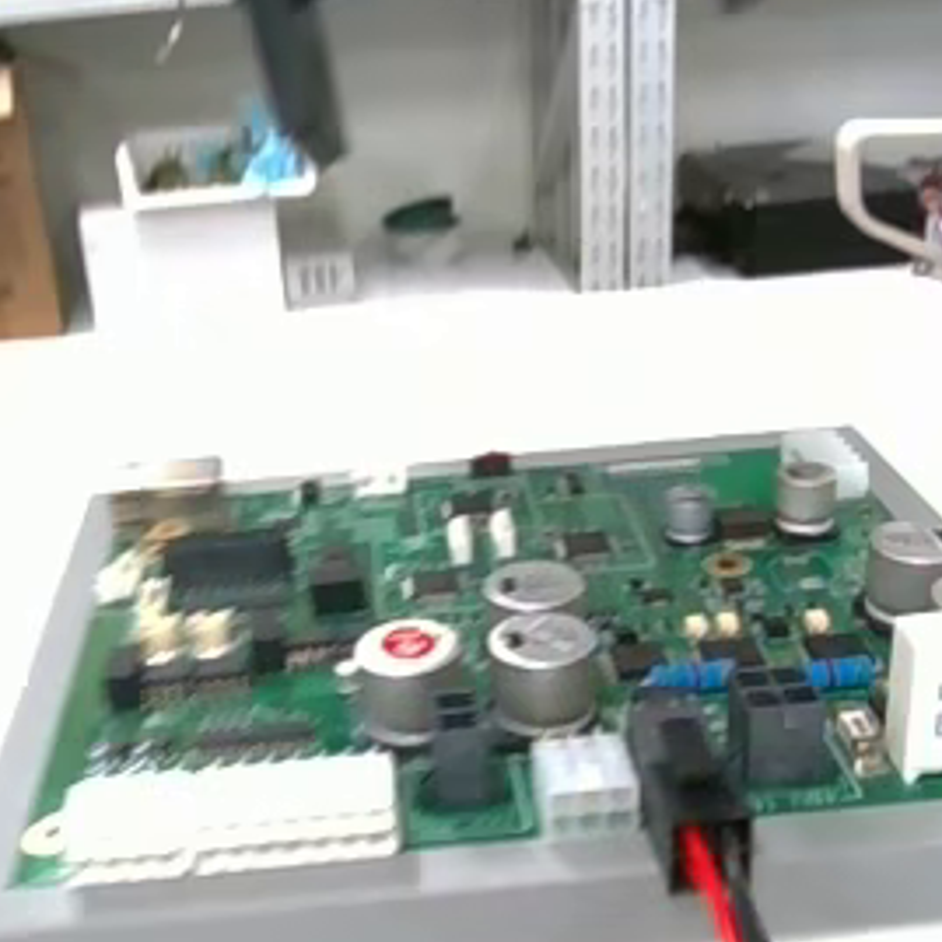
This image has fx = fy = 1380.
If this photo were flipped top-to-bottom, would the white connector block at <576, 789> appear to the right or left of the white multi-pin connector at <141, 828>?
right
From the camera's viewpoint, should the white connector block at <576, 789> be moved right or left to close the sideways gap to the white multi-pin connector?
left
